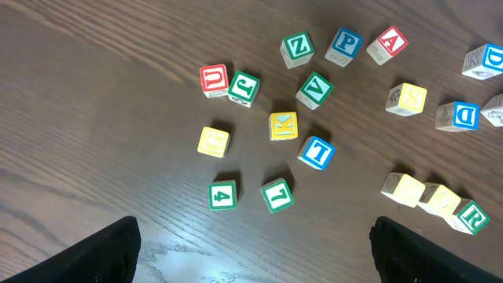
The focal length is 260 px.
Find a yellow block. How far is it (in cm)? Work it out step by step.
Position in the image: (214, 141)
Edges: (201, 138), (226, 146)
Size in the image = √((226 - 201)² + (146 - 138)²) = 26 px
Actual size ≈ 3.1 cm
Distance from the camera = focal length × actual size / size in the image = 260 × 3.1 / 26 = 31.0 cm
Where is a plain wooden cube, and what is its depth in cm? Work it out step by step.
Position in the image: (402, 189)
Edges: (396, 201), (409, 176)
Size in the image = √((409 - 396)² + (201 - 176)²) = 28 px
Actual size ≈ 3.3 cm
Distance from the camera = focal length × actual size / size in the image = 260 × 3.3 / 28 = 30.6 cm
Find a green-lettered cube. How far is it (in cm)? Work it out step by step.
Position in the image: (222, 192)
Edges: (221, 181), (223, 209)
Size in the image = √((223 - 221)² + (209 - 181)²) = 28 px
Actual size ≈ 3.2 cm
Distance from the camera = focal length × actual size / size in the image = 260 × 3.2 / 28 = 29.7 cm
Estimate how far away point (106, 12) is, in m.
0.334
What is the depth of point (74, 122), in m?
0.323
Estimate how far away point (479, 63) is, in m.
0.307
